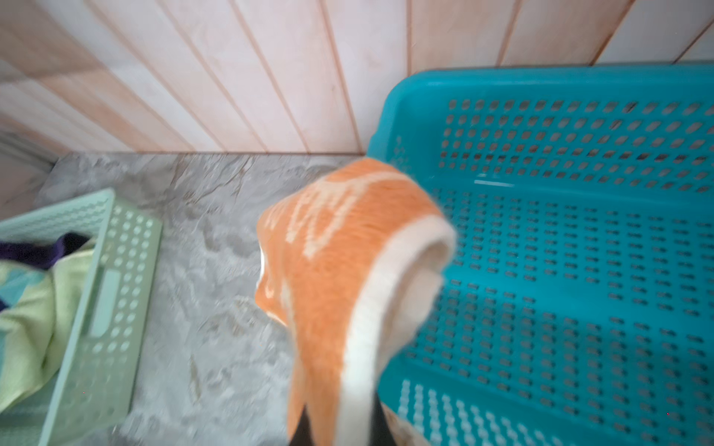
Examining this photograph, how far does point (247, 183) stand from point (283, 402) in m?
0.26

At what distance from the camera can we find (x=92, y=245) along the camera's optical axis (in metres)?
0.39

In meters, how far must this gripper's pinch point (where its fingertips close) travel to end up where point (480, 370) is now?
0.18

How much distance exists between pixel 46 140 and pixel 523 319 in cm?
82.4

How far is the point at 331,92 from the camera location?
10.26 inches

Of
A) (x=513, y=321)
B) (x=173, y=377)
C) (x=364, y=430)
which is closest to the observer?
(x=364, y=430)

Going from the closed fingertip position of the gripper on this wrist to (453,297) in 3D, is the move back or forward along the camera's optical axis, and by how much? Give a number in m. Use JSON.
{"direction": "forward", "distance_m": 0.140}

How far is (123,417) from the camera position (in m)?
0.28

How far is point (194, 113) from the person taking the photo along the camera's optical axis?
13.18 inches

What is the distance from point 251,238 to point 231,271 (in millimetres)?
45

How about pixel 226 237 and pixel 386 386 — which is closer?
pixel 386 386

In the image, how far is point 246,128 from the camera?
340 millimetres

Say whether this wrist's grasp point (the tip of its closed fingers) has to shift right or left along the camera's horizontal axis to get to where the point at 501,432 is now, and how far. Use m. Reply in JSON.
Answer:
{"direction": "right", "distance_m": 0.123}

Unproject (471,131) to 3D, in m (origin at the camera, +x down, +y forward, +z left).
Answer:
(-0.074, 0.226, -0.119)

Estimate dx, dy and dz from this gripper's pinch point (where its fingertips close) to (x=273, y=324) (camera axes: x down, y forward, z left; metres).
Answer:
(0.060, 0.184, 0.074)

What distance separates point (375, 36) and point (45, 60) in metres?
0.40

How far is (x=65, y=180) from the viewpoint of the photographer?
1.614 ft

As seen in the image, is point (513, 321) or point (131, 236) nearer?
point (513, 321)

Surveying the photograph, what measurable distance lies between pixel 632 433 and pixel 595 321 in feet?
0.23

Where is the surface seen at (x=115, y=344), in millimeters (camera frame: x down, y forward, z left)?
(136, 286, 259)

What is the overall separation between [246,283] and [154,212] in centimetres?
21.1

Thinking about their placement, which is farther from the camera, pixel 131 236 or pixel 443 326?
pixel 131 236

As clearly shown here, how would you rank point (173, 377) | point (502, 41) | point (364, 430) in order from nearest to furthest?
1. point (364, 430)
2. point (502, 41)
3. point (173, 377)

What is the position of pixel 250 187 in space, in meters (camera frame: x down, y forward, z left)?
(-0.042, 0.354, 0.128)

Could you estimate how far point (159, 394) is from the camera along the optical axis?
0.29 metres

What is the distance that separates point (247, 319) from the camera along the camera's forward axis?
28.9cm

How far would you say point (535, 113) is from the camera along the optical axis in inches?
7.71
